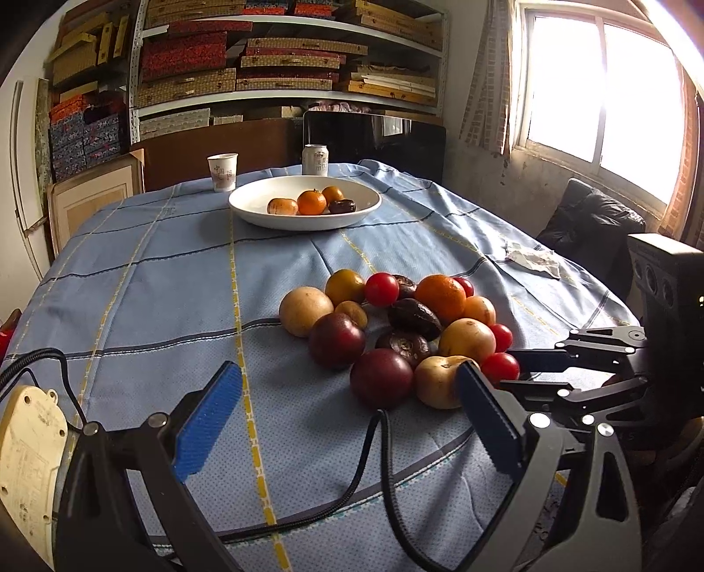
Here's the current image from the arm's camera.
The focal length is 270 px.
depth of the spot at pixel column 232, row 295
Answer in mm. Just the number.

256

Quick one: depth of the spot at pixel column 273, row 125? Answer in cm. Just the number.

119.6

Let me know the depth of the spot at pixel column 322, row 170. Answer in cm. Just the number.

62.8

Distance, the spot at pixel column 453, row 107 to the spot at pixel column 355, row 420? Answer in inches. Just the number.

78.8

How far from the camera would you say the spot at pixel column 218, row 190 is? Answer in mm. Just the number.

548

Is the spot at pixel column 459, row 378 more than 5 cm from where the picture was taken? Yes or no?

yes

